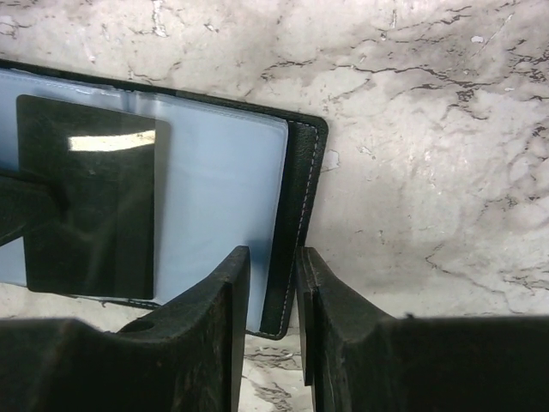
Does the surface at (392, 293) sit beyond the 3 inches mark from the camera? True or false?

True

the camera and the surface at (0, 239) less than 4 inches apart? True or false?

False

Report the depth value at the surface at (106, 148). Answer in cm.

14.8 centimeters, roughly.

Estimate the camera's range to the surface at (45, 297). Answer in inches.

The camera is 7.5 inches from the surface at (45, 297).

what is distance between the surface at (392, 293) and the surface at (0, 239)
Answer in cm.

Looks like 15.6 centimeters.

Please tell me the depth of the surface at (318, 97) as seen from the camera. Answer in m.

About 0.135 meters.

